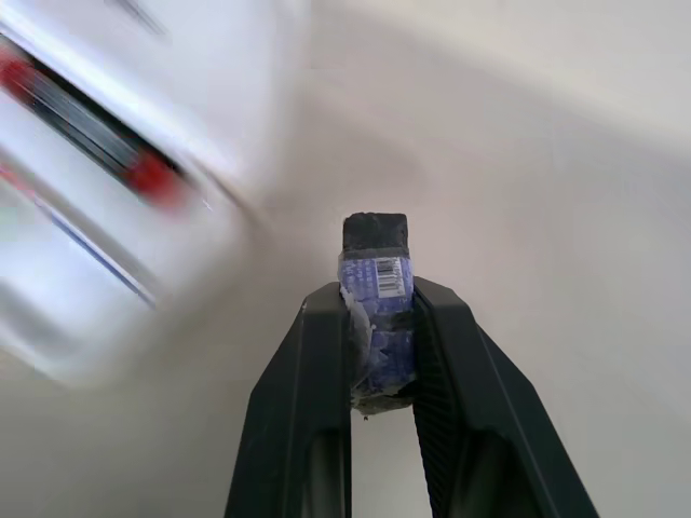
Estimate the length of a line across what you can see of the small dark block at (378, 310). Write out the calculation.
Actual size ~ 4.3 cm
Edge pixels: (369, 213), (389, 410)
Size in the image = sqrt((389 - 369)**2 + (410 - 213)**2) = 198 px
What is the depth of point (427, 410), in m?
0.07
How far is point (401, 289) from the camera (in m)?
0.09
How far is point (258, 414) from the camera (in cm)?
6.1
